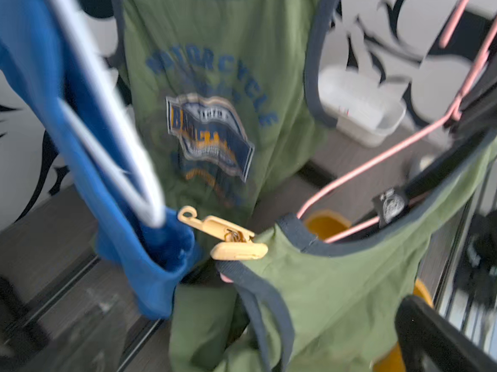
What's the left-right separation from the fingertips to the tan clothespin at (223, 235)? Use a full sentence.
Taken left-right from the claw, the tan clothespin at (223, 235) is located 2.6 cm left.

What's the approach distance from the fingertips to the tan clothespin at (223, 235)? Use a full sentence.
Along the gripper's pointing direction, the tan clothespin at (223, 235) lies ahead of the fingertips by 11.6 cm.

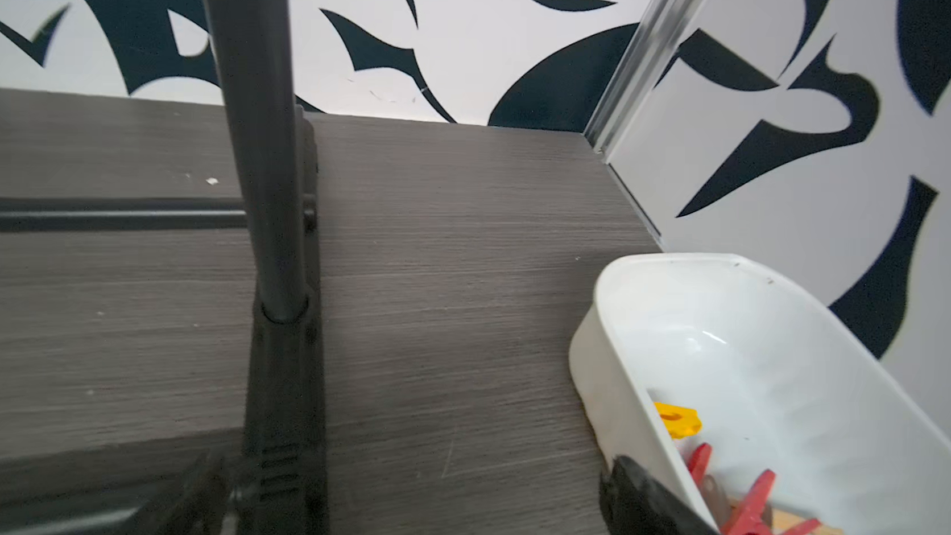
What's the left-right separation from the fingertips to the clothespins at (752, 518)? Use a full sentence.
Taken left-right from the claw, the clothespins at (752, 518) are located 16.8 cm right.

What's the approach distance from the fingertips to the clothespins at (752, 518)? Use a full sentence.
Along the gripper's pointing direction, the clothespins at (752, 518) lie ahead of the fingertips by 5.9 cm.

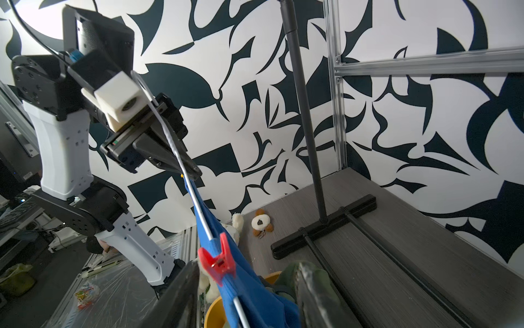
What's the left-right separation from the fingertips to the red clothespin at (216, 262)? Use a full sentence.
Taken left-right from the claw, the red clothespin at (216, 262) is located 2.7 cm left.

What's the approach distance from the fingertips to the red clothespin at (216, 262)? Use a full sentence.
Along the gripper's pointing direction, the red clothespin at (216, 262) lies ahead of the fingertips by 2.8 cm.

